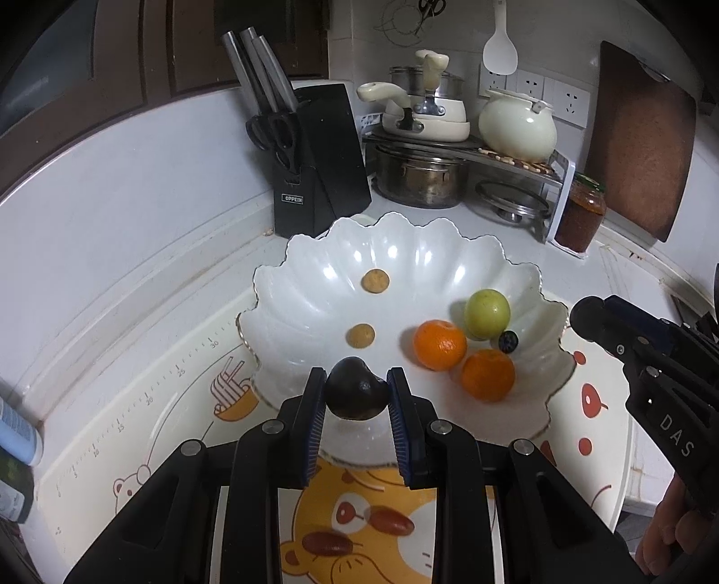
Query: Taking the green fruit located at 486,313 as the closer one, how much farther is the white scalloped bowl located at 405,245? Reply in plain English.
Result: That's about 3.3 inches.
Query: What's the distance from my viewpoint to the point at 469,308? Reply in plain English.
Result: Maybe 9.7 inches.
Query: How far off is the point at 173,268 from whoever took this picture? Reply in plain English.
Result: Approximately 12.5 inches.
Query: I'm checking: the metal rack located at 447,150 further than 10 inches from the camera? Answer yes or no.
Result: Yes.
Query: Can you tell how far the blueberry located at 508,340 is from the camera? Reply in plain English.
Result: That's 9.1 inches.
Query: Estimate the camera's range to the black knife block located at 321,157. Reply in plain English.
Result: 12.9 inches or so.
